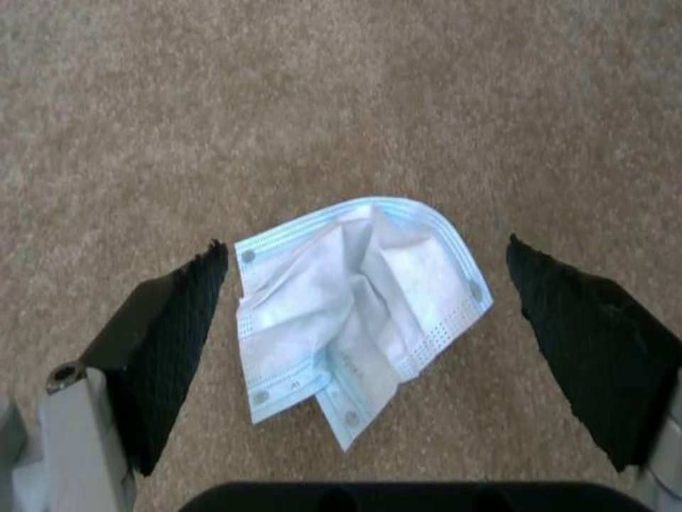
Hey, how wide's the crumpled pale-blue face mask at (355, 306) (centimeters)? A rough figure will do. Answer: ~12 centimeters.
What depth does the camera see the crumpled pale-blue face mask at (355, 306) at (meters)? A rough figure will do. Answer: ~0.18 meters.
